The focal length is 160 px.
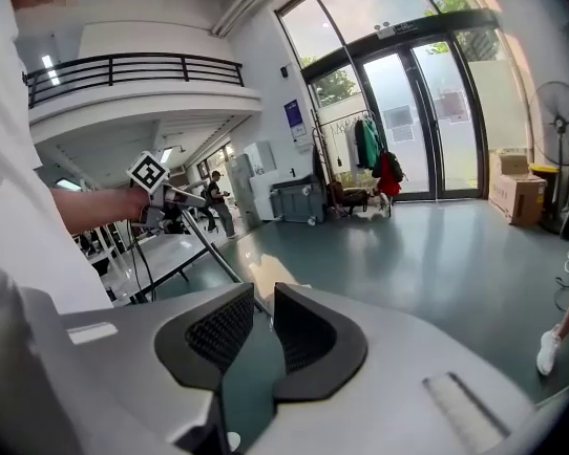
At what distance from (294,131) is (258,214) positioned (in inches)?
65.81

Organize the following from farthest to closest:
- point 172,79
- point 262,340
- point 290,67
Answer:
point 290,67
point 172,79
point 262,340

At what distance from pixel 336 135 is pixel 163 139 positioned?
3.144 metres

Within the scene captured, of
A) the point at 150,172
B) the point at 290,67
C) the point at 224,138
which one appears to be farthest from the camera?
the point at 224,138

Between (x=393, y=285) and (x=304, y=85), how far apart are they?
9.256ft

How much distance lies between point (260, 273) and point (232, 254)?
747 millimetres

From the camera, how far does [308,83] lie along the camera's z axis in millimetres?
1946

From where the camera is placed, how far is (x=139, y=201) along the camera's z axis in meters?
0.235

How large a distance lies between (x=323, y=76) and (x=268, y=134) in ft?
4.529

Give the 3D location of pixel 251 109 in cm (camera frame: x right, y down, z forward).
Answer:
(-54.6, -205.2, 228.1)

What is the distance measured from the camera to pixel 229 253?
7.170 feet

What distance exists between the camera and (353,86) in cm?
167.4

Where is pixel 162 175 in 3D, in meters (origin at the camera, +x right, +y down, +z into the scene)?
(-0.231, -0.094, 0.239)

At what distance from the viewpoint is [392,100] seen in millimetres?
1513

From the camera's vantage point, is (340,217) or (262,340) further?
(340,217)

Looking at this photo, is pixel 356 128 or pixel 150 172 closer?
pixel 150 172

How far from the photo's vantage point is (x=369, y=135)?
1578 mm

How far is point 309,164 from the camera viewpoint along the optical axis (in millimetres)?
2442

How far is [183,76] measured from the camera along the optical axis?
143.8 centimetres

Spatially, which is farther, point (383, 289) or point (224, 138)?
point (224, 138)

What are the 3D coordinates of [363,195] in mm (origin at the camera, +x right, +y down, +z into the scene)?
(1108, -422, 2088)

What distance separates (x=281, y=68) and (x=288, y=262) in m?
2.807

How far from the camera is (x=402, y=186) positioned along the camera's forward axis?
1981 millimetres
